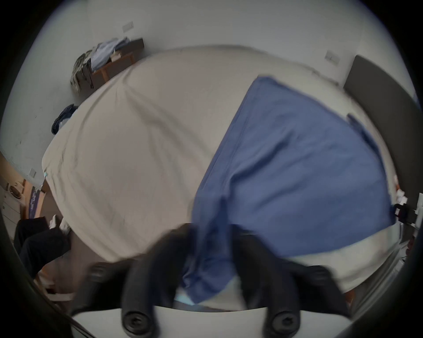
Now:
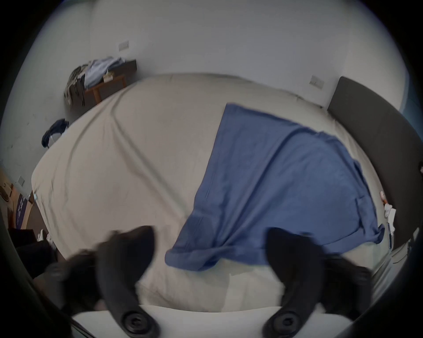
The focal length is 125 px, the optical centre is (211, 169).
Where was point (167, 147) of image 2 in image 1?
[185, 100]
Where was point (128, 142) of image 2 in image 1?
[144, 101]
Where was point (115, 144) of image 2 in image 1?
[130, 104]
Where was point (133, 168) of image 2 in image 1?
[149, 119]
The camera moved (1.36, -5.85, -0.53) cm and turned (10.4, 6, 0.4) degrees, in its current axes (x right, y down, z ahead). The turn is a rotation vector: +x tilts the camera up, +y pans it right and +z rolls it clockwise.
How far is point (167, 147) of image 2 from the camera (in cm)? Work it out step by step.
In image 1: (185, 100)
Lens distortion: too large to triangulate
Depth by eye: about 27.8 cm
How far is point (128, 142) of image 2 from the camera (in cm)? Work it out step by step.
In image 1: (144, 101)
Lens distortion: too large to triangulate
Depth by eye: about 28.1 cm
